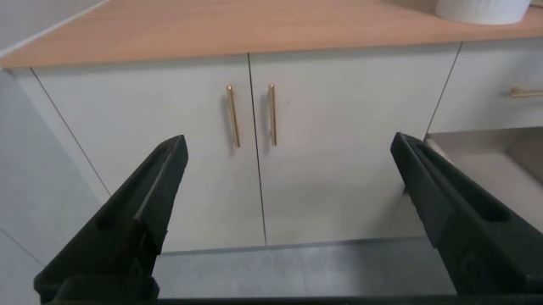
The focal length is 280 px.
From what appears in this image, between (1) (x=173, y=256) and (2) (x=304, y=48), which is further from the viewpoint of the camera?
(1) (x=173, y=256)

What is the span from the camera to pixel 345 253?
3.374 ft

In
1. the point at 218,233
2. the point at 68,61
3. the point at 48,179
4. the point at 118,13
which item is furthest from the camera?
the point at 218,233

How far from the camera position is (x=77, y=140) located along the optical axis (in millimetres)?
626

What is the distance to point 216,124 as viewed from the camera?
619mm

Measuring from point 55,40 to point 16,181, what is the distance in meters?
0.293

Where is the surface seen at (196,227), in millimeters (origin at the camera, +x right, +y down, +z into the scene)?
(-224, 214, 858)

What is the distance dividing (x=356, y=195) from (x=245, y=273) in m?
0.493

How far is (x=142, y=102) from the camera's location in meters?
0.575

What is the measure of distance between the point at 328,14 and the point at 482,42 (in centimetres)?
33.3

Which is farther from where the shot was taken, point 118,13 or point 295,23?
point 118,13

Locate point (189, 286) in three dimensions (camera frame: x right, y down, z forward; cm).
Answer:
(-27.6, 44.9, 96.6)

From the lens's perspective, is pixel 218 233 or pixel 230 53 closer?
pixel 230 53

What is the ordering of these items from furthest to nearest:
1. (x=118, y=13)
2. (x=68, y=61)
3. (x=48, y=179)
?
(x=118, y=13) > (x=48, y=179) > (x=68, y=61)

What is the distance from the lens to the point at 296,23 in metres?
0.611

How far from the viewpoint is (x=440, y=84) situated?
0.582 metres

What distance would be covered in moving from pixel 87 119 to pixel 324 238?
0.763 meters

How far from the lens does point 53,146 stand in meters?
0.613

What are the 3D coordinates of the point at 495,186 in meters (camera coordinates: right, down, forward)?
(0.634, 0.079, 0.762)

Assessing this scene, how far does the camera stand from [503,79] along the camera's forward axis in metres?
0.589

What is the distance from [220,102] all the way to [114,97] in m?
0.213

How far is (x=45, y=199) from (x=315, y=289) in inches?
31.83

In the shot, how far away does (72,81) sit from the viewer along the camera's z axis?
21.19 inches
